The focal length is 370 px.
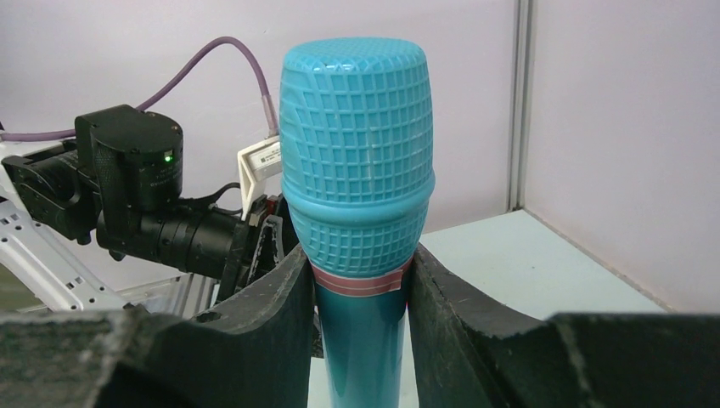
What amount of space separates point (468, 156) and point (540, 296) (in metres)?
0.354

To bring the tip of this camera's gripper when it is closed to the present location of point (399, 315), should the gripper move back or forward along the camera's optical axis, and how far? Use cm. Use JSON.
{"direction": "back", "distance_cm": 2.5}

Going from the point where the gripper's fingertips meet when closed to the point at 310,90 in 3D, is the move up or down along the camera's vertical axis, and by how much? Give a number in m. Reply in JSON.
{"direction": "up", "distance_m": 0.043}

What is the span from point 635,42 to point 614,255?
35.1cm

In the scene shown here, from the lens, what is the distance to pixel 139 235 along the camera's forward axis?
0.282 m

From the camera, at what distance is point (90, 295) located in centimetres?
44.1

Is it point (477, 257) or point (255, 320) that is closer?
point (255, 320)

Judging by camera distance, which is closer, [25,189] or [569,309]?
[25,189]

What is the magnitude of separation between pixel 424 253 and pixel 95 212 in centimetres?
29.5

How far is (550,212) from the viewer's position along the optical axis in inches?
31.18

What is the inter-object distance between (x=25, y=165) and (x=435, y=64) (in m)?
0.654

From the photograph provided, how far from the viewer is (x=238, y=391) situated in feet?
0.191

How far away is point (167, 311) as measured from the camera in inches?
27.18

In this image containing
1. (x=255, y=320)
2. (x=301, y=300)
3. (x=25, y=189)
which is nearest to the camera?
(x=255, y=320)

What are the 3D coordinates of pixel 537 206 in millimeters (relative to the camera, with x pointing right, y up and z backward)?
(400, -1, -836)

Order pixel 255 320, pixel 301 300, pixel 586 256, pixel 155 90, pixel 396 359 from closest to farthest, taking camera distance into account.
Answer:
pixel 255 320 → pixel 301 300 → pixel 396 359 → pixel 155 90 → pixel 586 256

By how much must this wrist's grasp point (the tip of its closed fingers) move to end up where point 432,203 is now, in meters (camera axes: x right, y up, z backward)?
(0.166, 0.022, -0.718)

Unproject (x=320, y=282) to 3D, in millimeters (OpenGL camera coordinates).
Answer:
(-13, -24, -116)

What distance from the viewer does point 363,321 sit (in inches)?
4.65

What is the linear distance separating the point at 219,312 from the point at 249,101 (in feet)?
2.175

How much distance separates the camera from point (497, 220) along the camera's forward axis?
0.830 m

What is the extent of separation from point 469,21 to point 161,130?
0.643 meters

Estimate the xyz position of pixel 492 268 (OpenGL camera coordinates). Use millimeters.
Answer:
(243, -117, -686)

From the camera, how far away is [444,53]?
0.722 m

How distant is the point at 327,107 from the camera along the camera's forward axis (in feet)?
0.269

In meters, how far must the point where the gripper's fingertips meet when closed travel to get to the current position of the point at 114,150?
0.193

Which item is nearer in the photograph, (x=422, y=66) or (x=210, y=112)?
(x=422, y=66)
